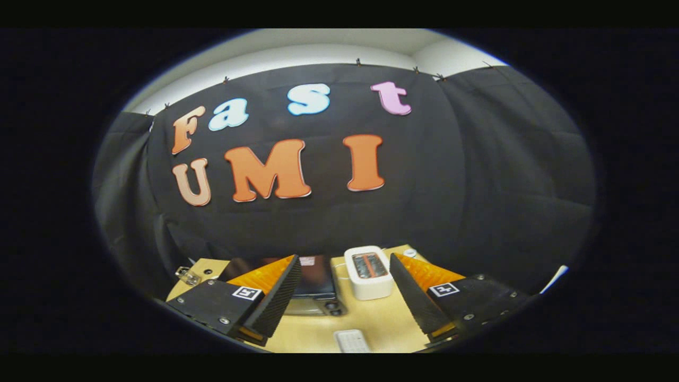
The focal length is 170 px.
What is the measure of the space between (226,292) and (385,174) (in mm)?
687

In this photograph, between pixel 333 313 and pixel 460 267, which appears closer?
pixel 333 313

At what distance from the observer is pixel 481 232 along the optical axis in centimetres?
65.0

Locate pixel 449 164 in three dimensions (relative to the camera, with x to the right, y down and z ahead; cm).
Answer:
(50.9, -18.7, 71.5)

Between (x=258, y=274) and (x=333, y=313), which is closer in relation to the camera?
(x=258, y=274)

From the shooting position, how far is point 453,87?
0.62m

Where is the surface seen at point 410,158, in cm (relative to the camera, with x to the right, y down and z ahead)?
(28.3, -19.2, 69.0)

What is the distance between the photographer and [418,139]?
2.231ft

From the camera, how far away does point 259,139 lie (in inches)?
23.52

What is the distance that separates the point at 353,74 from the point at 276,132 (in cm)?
47.4

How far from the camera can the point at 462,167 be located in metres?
0.73

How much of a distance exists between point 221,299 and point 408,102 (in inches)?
35.17

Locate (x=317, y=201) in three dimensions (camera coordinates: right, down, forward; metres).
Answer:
(-0.104, 0.015, 0.672)

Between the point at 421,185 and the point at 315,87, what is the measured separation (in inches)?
26.71

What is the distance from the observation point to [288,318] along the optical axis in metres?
0.36

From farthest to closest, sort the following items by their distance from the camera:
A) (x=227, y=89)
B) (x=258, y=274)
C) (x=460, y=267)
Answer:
(x=460, y=267), (x=227, y=89), (x=258, y=274)

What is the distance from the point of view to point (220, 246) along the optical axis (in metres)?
0.67

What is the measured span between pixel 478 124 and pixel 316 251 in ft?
3.43

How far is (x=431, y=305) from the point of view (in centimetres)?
6.1

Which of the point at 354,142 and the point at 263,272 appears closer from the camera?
the point at 263,272

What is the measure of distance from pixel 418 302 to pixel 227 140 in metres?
0.81

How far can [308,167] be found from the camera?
0.64 meters

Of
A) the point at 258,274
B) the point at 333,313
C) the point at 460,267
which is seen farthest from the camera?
the point at 460,267
